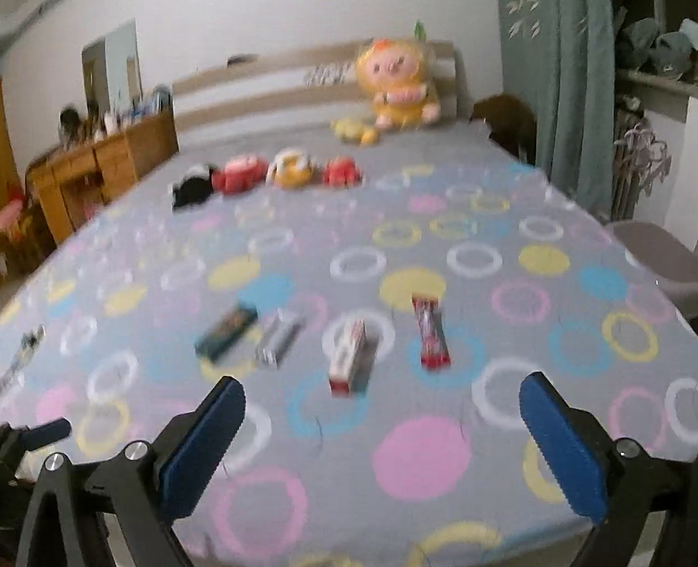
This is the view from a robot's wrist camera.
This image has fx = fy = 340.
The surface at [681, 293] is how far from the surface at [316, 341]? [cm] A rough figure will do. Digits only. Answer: 70
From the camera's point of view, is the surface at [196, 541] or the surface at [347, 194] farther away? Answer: surface at [347, 194]
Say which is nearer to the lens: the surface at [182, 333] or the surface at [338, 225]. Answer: surface at [182, 333]
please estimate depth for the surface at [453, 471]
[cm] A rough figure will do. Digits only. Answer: 30
